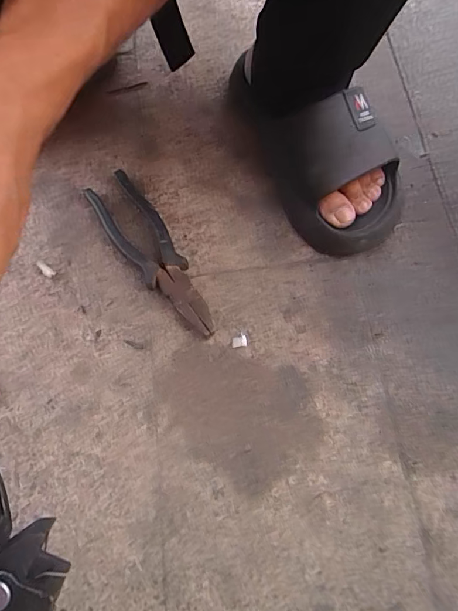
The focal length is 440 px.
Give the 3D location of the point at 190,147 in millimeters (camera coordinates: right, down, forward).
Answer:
(-43, -173, 478)

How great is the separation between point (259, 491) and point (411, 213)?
1.004ft

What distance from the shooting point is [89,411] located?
38.7 cm

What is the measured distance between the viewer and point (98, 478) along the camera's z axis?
367mm

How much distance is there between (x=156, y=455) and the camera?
1.224ft

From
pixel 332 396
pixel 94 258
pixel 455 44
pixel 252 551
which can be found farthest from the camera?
pixel 455 44

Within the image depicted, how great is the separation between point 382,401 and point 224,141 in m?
0.312

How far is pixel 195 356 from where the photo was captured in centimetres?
40.1

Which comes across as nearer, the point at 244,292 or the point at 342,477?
the point at 342,477

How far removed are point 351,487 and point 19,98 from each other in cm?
35.0

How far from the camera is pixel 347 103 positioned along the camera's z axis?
1.296 feet

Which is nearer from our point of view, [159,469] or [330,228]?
[159,469]

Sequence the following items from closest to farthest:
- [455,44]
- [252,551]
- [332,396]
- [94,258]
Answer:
[252,551] → [332,396] → [94,258] → [455,44]

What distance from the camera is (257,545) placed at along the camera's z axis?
348 millimetres

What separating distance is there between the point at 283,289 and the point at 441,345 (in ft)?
0.498

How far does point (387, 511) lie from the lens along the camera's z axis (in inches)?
13.81

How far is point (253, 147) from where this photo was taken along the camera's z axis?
0.458 meters

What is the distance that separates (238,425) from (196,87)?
380 millimetres

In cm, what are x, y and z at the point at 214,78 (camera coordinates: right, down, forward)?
(-1.7, -26.3, 50.6)

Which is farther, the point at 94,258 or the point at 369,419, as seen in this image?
the point at 94,258

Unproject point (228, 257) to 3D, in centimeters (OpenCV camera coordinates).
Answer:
(0.0, -4.7, 43.2)

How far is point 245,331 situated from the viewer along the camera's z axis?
1.329 feet

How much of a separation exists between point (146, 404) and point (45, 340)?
11.5 cm
